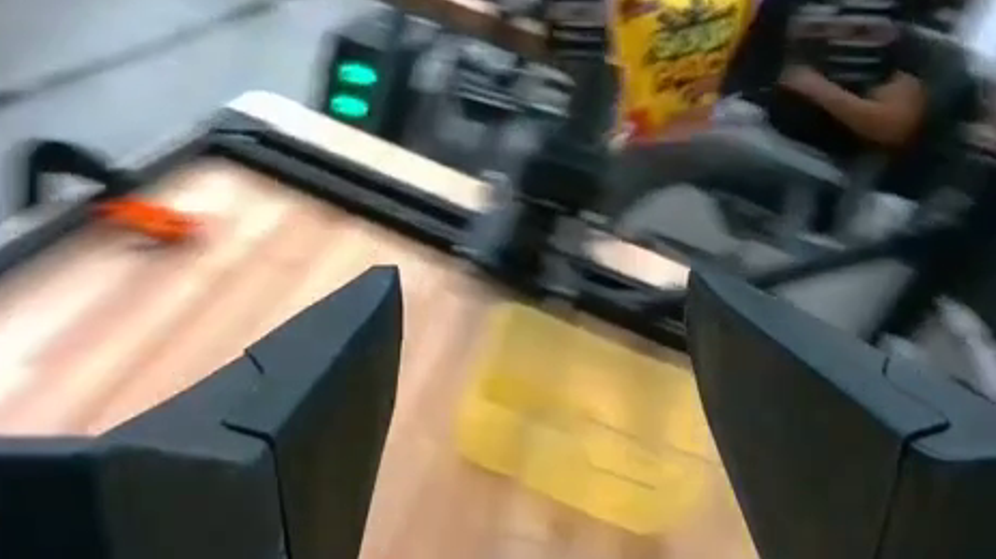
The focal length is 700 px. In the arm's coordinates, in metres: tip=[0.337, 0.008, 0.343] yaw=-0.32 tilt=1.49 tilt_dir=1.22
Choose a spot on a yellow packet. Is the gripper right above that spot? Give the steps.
Yellow packet: pixel (678, 22)
Going straight down, the gripper lands: below the image
Error right in the image ≈ 0.073 m
Error up in the image ≈ 0.224 m
Image right, in the arm's axes = (cos(yaw), sin(yaw)) = (cos(-0.32), sin(-0.32)) = (0.949, -0.315)
Image up, in the arm's axes = (-sin(yaw), cos(yaw)) = (0.315, 0.949)
Move = error right × image right + error up × image up = 0.073 × (0.949, -0.315) + 0.224 × (0.315, 0.949) = (0.140, 0.190) m
Target = tip + move = (0.337, 0.008) + (0.140, 0.190) = (0.477, 0.198) m
Length of the move = √(0.140² + 0.190²) = 0.236 m
Lined up (within 0.02 m)? 0.236 ≥ 0.02, so no
